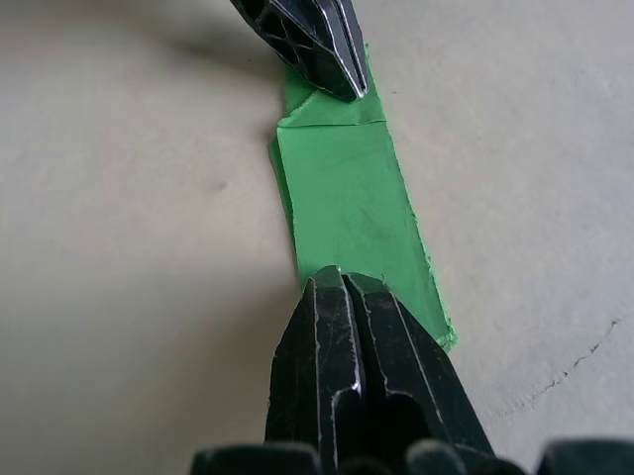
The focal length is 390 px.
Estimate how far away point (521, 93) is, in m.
0.141
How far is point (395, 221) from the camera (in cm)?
11.6
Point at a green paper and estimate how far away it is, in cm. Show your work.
Location: (351, 217)
Edge pixels: (293, 234), (408, 197)
Size in pixels = sqrt((408 - 293)^2 + (234 - 197)^2) = 121 px
Real size: about 3.7 cm
Depth = focal length * real size / size in pixels = 390 * 3.7 / 121 = 11.9 cm
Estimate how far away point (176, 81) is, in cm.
13.7
